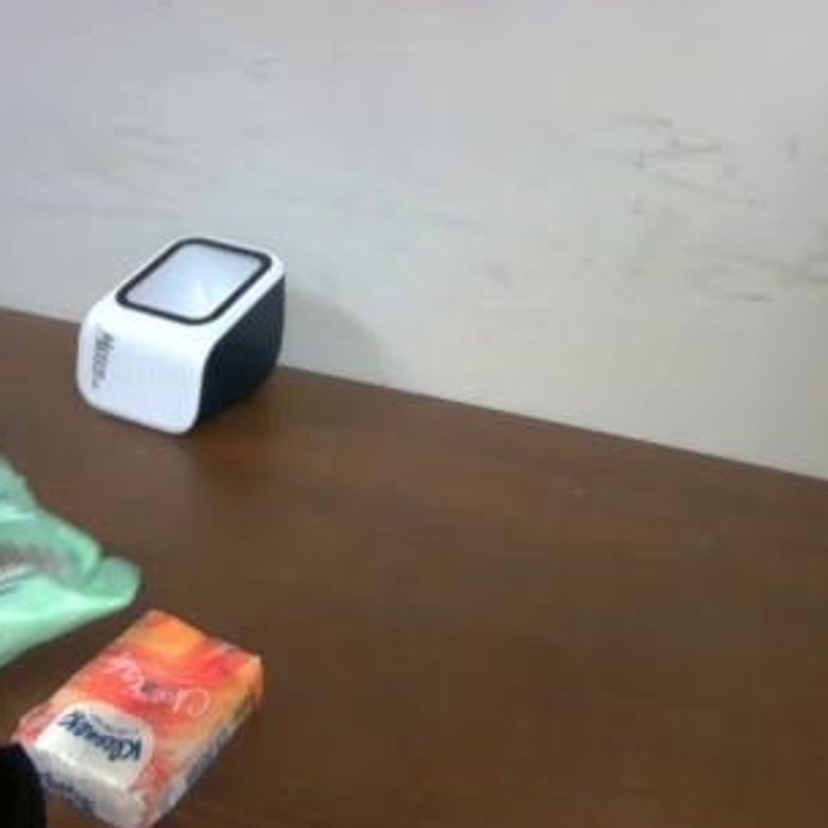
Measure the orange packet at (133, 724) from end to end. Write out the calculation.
Actual span ≈ 7.4 cm
Endpoints: (63, 795), (217, 642)
Apparent span = sqrt((217 - 63)^2 + (795 - 642)^2) = 217 px
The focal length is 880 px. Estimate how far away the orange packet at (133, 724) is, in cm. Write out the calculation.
Distance from the camera = focal length * actual span / apparent span = 880 * 7.4 / 217 = 30.0 cm
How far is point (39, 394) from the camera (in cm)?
56.6
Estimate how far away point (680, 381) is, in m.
0.608
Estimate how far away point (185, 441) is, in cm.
53.7
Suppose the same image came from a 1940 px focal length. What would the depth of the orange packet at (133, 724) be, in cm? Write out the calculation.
Distance from the camera = focal length * actual span / apparent span = 1940 * 7.4 / 217 = 66.2 cm
